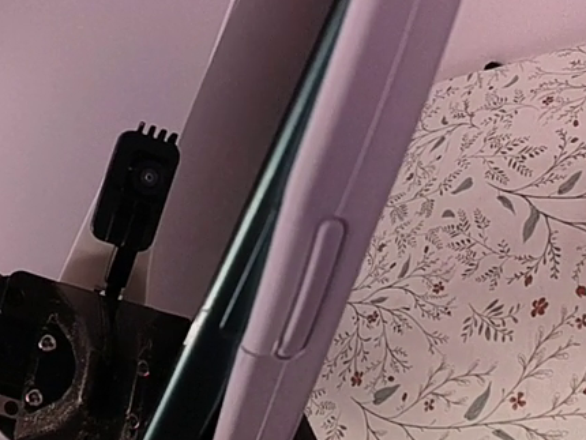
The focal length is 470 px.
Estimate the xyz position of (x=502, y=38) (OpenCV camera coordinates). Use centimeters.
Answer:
(29.5, -24.3, 56.6)

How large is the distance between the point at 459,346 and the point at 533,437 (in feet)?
0.398

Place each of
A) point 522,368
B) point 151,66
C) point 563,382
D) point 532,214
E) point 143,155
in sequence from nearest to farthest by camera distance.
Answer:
point 143,155 < point 563,382 < point 522,368 < point 532,214 < point 151,66

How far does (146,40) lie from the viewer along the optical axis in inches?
25.11

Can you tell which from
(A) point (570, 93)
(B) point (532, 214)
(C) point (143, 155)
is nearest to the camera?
(C) point (143, 155)

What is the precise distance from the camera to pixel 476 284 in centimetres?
41.6

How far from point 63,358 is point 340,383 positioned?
1.271 ft

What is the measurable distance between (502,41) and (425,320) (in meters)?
0.401

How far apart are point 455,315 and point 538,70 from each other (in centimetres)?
32.9

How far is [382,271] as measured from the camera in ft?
1.807

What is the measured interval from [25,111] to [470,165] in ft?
1.992

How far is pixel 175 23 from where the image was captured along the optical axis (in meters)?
0.652

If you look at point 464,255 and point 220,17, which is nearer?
point 464,255

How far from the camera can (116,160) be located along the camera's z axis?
18.4cm

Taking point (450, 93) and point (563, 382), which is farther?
point (450, 93)

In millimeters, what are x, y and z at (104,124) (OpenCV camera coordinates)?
(-274, -137, 627)

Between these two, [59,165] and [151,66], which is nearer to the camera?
[59,165]

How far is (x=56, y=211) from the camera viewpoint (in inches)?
23.98

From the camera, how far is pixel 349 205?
50mm

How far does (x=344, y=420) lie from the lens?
0.442 m

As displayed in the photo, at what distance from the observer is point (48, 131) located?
1.949ft

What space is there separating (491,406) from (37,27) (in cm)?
72.4

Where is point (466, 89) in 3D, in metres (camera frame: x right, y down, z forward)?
(0.258, -0.187, 0.634)
